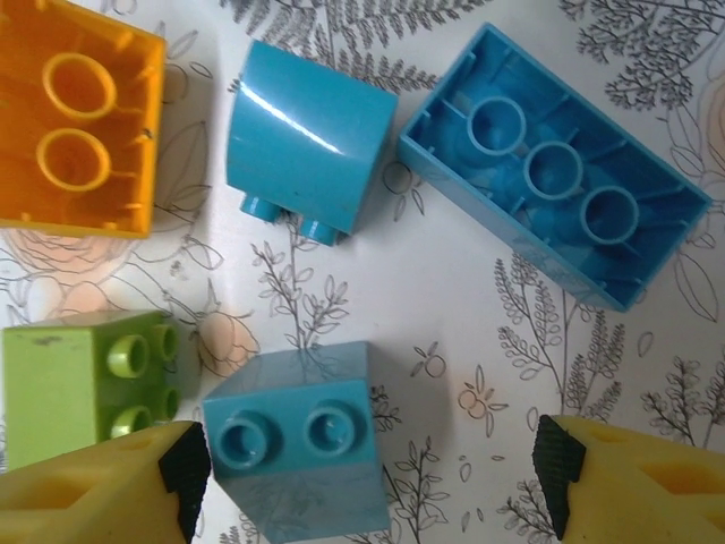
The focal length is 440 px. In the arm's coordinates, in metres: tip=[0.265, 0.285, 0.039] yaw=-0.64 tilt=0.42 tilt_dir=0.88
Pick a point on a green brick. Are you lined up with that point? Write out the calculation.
Green brick: pixel (79, 380)
Where the gripper would land: (371, 440)
Offset right in the image: about -0.059 m
Offset up in the image: about 0.014 m
Image right, in the arm's axes = (cos(yaw), sin(yaw)) = (cos(-0.64), sin(-0.64)) = (0.802, -0.597)
Image up, in the arm's axes = (-sin(yaw), cos(yaw)) = (0.597, 0.802)
Move = offset right * image right + offset up * image up = -0.059 * (0.802, -0.597) + 0.014 * (0.597, 0.802) = (-0.039, 0.046) m
Goal = tip + move = (0.265, 0.285) + (-0.039, 0.046) = (0.226, 0.331) m
Length of the move = sqrt((-0.039)^2 + 0.046^2) = 0.060 m
Lined up (within 0.02 m)? 0.060 >= 0.02, so no
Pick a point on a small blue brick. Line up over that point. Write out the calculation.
Small blue brick: pixel (300, 453)
Where the gripper would land: (371, 440)
Offset right in the image: about -0.013 m
Offset up in the image: about 0.001 m
Image right, in the arm's axes = (cos(yaw), sin(yaw)) = (cos(-0.64), sin(-0.64)) = (0.802, -0.597)
Image up, in the arm's axes = (-sin(yaw), cos(yaw)) = (0.597, 0.802)
Move = offset right * image right + offset up * image up = -0.013 * (0.802, -0.597) + 0.001 * (0.597, 0.802) = (-0.010, 0.009) m
Goal = tip + move = (0.265, 0.285) + (-0.010, 0.009) = (0.255, 0.294) m
Length of the move = sqrt((-0.010)^2 + 0.009^2) = 0.013 m
Already lined up (within 0.02 m)? 0.013 < 0.02, so yes
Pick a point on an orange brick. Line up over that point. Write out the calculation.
Orange brick: pixel (74, 136)
Where the gripper would land: (371, 440)
Offset right in the image: about -0.063 m
Offset up in the image: about 0.066 m
Image right, in the arm's axes = (cos(yaw), sin(yaw)) = (cos(-0.64), sin(-0.64)) = (0.802, -0.597)
Image up, in the arm's axes = (-sin(yaw), cos(yaw)) = (0.597, 0.802)
Move = offset right * image right + offset up * image up = -0.063 * (0.802, -0.597) + 0.066 * (0.597, 0.802) = (-0.011, 0.091) m
Goal = tip + move = (0.265, 0.285) + (-0.011, 0.091) = (0.254, 0.376) m
Length of the move = sqrt((-0.011)^2 + 0.091^2) = 0.092 m
Already lined up (within 0.02 m)? 0.092 >= 0.02, so no
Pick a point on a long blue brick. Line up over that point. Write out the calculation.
Long blue brick: pixel (555, 170)
Where the gripper would land: (371, 440)
Offset right in the image: about 0.044 m
Offset up in the image: about 0.058 m
Image right, in the arm's axes = (cos(yaw), sin(yaw)) = (cos(-0.64), sin(-0.64)) = (0.802, -0.597)
Image up, in the arm's axes = (-sin(yaw), cos(yaw)) = (0.597, 0.802)
Move = offset right * image right + offset up * image up = 0.044 * (0.802, -0.597) + 0.058 * (0.597, 0.802) = (0.070, 0.020) m
Goal = tip + move = (0.265, 0.285) + (0.070, 0.020) = (0.335, 0.305) m
Length of the move = sqrt(0.070^2 + 0.020^2) = 0.073 m
Already lined up (within 0.02 m)? 0.073 >= 0.02, so no
